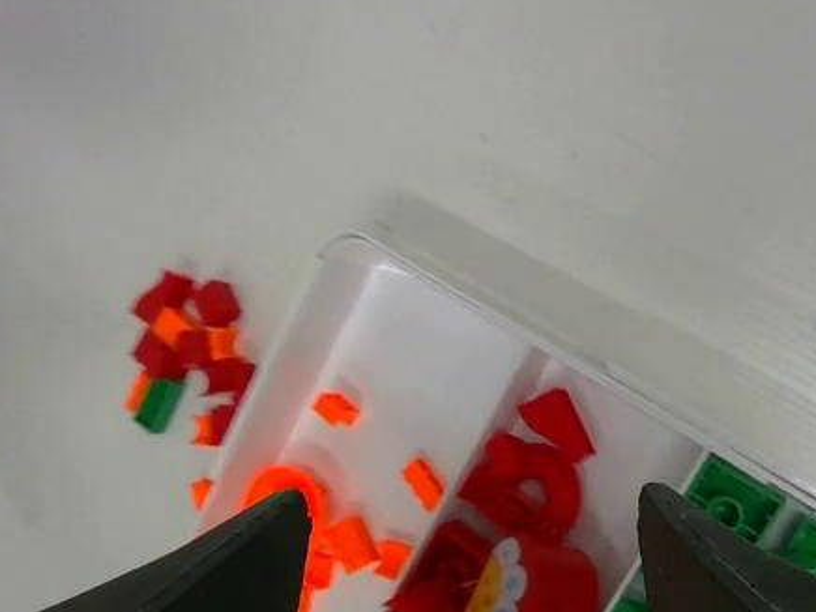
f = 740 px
If the robot visits the green brick at (738, 500) first and then the small orange lego at (337, 410), which way does it travel between them, left or right?
Left.
In a left-right mirrored copy of this photo, which side shows the green brick at (738, 500), left or right?
Left.
